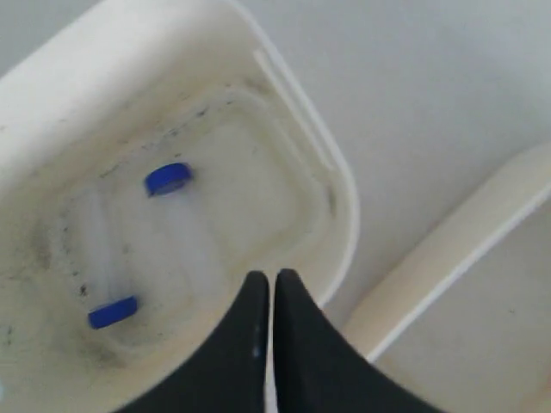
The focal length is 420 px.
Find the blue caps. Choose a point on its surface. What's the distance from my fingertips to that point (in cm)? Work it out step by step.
Where the fingertips would meet: at (272, 301), depth ≈ 12.0 cm
Blue caps: at (114, 311), depth ≈ 34.6 cm
Forward = object depth - fingertip depth = 34.6 - 12.0 = 22.6 cm
Right of the fingertips ≈ -12.9 cm
Down from the fingertips ≈ 6.8 cm
Straight-line distance = √(forward² + right² + down²) = √(22.6² + (-12.9)² + 6.8²) = 26.9 cm
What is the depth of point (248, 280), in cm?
10.8
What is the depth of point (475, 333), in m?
0.31
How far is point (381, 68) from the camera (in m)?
0.32
